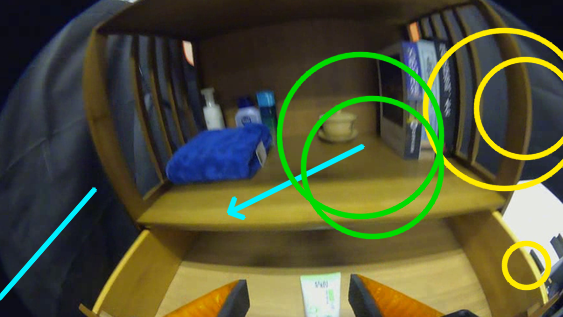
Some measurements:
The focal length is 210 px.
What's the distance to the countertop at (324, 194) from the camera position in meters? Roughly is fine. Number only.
0.26
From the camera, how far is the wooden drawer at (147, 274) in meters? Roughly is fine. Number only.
0.22
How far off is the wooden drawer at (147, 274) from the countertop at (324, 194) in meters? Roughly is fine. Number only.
0.29
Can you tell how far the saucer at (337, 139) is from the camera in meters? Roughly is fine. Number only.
0.46
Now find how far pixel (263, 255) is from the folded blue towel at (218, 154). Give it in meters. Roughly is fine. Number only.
0.20
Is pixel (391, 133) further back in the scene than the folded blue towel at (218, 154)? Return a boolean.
True
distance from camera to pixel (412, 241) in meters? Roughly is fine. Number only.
0.29
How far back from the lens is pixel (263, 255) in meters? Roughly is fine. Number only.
0.31
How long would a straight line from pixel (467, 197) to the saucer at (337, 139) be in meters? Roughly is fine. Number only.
0.30
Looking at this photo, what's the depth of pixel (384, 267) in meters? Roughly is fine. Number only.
0.25
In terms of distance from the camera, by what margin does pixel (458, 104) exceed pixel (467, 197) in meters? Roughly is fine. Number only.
0.08
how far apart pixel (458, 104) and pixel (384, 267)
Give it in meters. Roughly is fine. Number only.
0.35
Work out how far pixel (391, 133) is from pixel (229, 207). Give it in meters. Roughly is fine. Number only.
0.35
